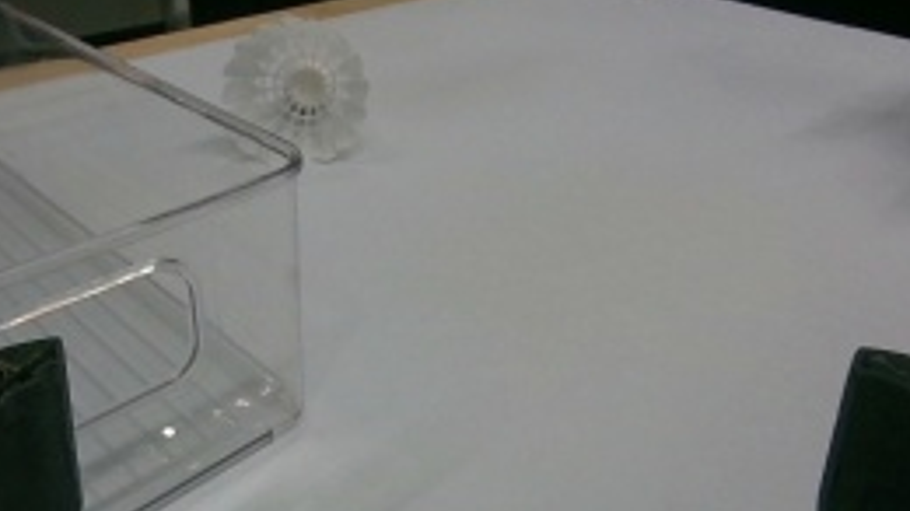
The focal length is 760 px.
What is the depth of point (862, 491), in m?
0.08
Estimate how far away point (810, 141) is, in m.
0.39
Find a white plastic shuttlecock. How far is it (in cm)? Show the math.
Pixel: (299, 85)
Endpoints: (238, 44), (362, 116)
Apparent size = sqrt((362 - 238)^2 + (116 - 44)^2) = 143 px
True size ≈ 6.3 cm
Depth = focal length * true size / apparent size = 760 * 6.3 / 143 = 33.5 cm
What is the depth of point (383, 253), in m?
0.29
